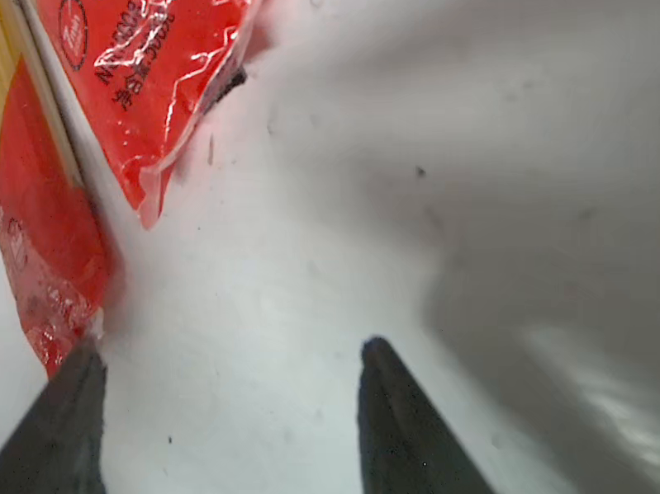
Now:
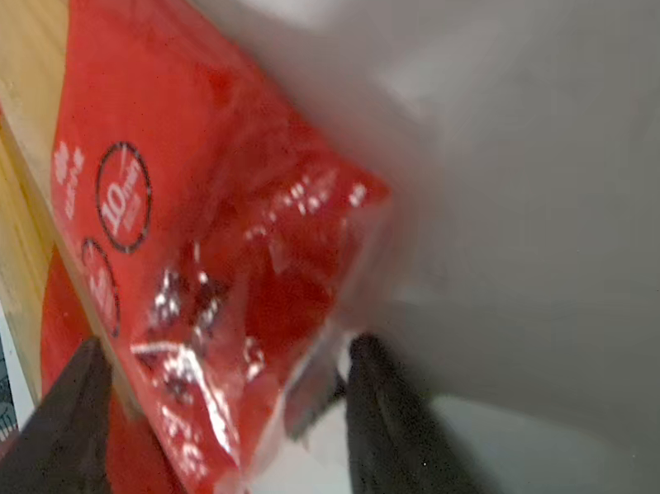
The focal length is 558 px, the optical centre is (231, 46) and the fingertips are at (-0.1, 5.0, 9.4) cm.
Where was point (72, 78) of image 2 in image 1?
out of view
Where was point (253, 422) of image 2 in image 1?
[184, 101]
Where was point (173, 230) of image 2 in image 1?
out of view
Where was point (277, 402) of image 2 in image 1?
[205, 81]
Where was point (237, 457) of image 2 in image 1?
[165, 139]
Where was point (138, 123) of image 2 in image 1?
out of view
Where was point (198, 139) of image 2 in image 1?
out of view
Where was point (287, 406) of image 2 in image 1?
[209, 86]
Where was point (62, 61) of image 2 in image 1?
out of view
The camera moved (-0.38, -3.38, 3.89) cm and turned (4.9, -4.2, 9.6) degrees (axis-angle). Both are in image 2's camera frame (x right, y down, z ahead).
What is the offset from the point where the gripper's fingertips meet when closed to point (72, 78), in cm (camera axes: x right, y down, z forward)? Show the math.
Match in image 1: out of view, so can't triangulate
Depth ~ 13.2 cm
Right of the camera = (x - centre x) * depth / focal length = (72 - 231) * 13.2 / 558 = -3.8 cm
Down from the camera = (y - centre y) * depth / focal length = (78 - 46) * 13.2 / 558 = 0.8 cm
From the fingertips = (right, down, depth) - fingertips = (-3.8, 0.8, 13.2) - (-0.1, 5.0, 9.4) = (-3.7, -4.2, 3.8) cm
Between the fingers? no
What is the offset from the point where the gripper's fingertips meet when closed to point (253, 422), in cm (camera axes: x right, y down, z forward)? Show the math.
Match in image 1: (184, 101)
Lens distortion: small
Corrected for the turn = (184, 101) rotated by (-4.9, 4.2, -9.6) degrees = (238, 153)
Disparity in y = 153 - 422 = -269 px
Pixels from centre = 153 - 46 = 107 px
Depth = (focal length * move down - pixels from centre * move ahead) / disparity = (558 * (-3.38) - 107 * 3.89) / (-269) = (-1886.04 - 416.23) / (-269) = -2302.27 / (-269) = 8.6 cm
Right of the camera ~ 0.3 cm
Down from the camera ~ 5.4 cm
From the fingertips = (right, down, depth) - fingertips = (0.3, 5.4, 8.6) - (-0.1, 5.0, 9.4) = (0.4, 0.4, -0.8) cm
Between the fingers? yes
